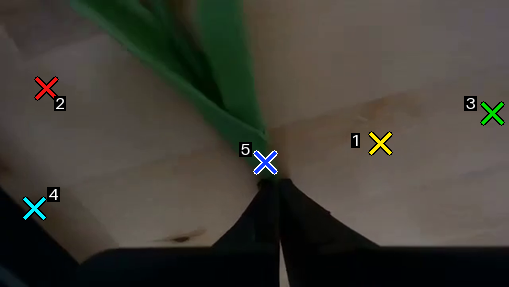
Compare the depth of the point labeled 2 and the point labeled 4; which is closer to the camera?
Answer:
the point labeled 2
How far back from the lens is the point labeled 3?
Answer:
0.103 metres
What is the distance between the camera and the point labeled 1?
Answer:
0.109 metres
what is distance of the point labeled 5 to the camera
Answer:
0.106 metres
